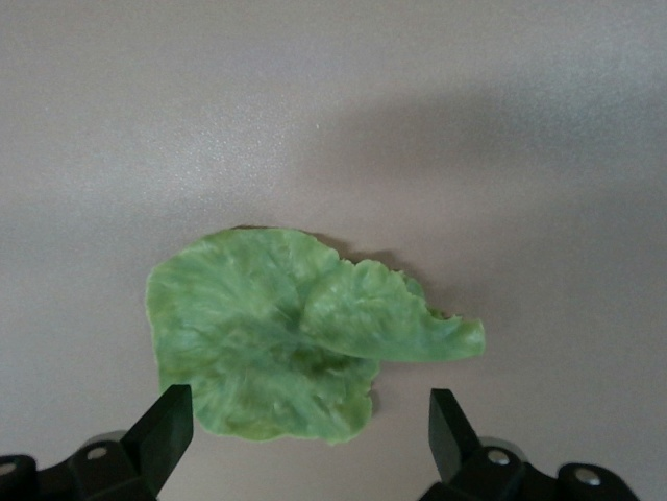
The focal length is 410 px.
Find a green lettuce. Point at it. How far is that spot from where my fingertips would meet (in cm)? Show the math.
Where the fingertips would meet: at (311, 407), depth ≈ 16.4 cm
Green lettuce: at (278, 329), depth ≈ 17.5 cm
Ahead = object depth - fingertip depth = 17.5 - 16.4 = 1.1 cm
Right of the fingertips ≈ -1.5 cm
Down from the fingertips ≈ -3.0 cm
Total distance = √(ahead² + right² + down²) = √(1.1² + (-1.5)² + (-3.0)²) = 3.5 cm
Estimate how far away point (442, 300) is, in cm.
17.9
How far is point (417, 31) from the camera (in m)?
0.154
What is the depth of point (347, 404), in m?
0.180
